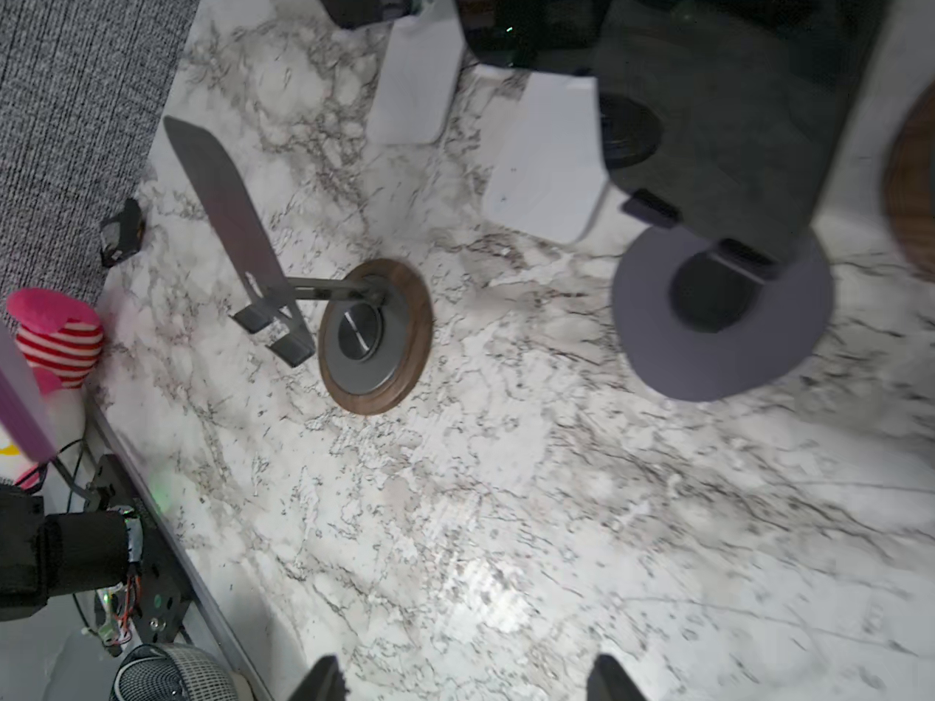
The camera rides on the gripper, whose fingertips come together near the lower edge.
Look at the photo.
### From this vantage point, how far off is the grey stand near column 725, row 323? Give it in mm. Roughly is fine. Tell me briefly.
Somewhere near 208 mm.

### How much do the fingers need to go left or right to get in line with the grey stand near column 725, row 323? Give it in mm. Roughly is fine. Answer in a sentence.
I'd say 109 mm right.

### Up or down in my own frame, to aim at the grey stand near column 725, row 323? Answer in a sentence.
It's up.

